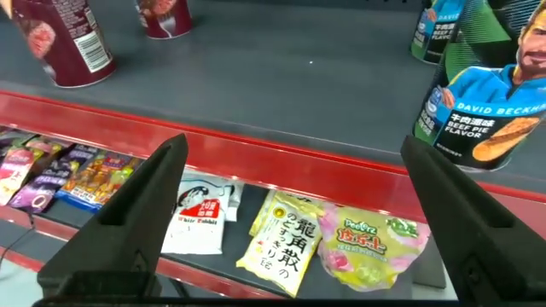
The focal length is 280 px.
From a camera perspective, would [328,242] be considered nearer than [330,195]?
No

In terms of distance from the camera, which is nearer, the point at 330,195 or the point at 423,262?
the point at 330,195

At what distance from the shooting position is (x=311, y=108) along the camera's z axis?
0.239m

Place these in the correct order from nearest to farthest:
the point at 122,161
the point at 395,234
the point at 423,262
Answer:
the point at 395,234 → the point at 122,161 → the point at 423,262

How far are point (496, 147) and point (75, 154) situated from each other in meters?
0.934

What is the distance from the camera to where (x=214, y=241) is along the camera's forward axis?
58.9 centimetres

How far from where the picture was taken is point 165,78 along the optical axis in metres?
0.286

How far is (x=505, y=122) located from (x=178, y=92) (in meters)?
0.247

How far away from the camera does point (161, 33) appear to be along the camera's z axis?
1.172 ft

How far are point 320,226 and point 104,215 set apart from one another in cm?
44.3

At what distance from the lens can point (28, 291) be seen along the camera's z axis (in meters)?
1.037

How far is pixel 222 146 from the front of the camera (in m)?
0.227

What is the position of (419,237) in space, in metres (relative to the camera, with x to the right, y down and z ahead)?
(0.212, 0.120, 0.404)

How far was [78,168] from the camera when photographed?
2.475 feet

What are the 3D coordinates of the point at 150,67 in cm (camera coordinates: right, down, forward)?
(-13.3, -9.5, 30.7)

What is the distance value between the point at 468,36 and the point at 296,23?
27.7cm

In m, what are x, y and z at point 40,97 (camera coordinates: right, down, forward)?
(-0.232, -0.057, 0.280)

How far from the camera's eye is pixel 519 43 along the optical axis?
5.13 inches

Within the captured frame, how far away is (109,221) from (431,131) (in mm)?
189

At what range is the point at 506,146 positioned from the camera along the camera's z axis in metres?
0.166

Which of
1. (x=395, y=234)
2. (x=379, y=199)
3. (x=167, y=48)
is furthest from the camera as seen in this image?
(x=395, y=234)

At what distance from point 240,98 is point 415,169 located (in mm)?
173
